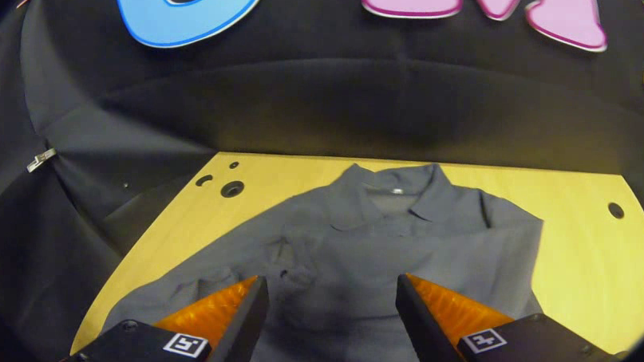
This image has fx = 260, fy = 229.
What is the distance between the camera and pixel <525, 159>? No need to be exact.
16 in

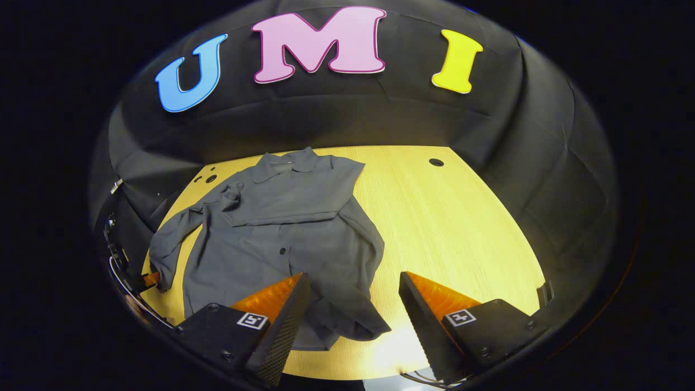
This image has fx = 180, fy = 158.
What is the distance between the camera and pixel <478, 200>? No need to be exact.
16 in

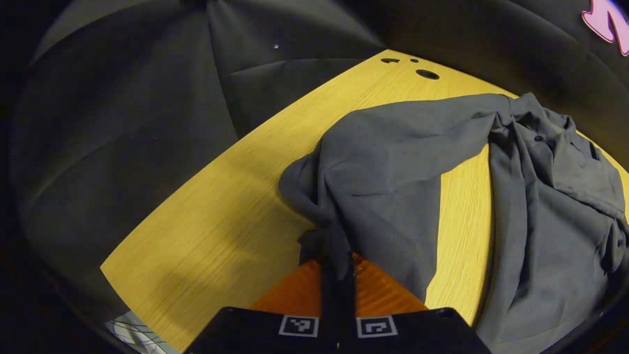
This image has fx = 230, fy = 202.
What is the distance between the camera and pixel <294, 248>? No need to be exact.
6 in

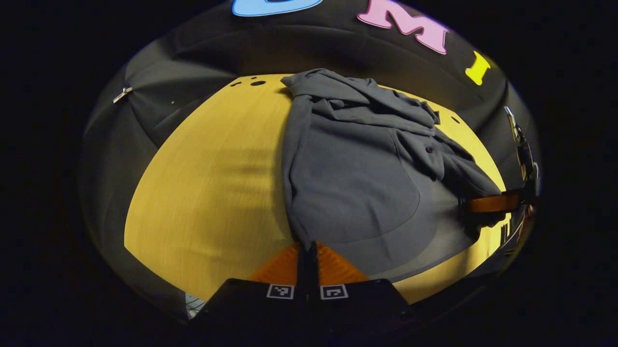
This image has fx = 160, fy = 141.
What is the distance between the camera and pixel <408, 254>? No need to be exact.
5 in

